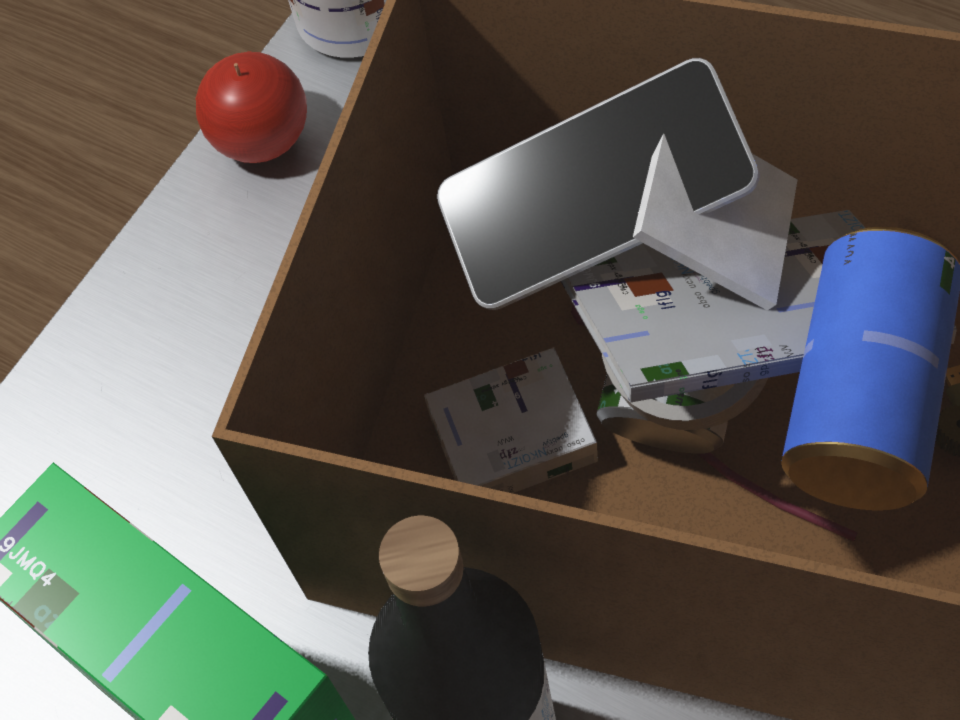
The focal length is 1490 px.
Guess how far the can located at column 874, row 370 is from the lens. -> 67.3 centimeters
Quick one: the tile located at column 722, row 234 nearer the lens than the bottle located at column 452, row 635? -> no
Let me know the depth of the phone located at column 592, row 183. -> 76.8 centimeters
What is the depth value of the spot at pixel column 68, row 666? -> 86.7 centimeters
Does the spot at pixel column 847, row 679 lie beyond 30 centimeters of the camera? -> yes
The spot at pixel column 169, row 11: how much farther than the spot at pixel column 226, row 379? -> 137.4 centimeters
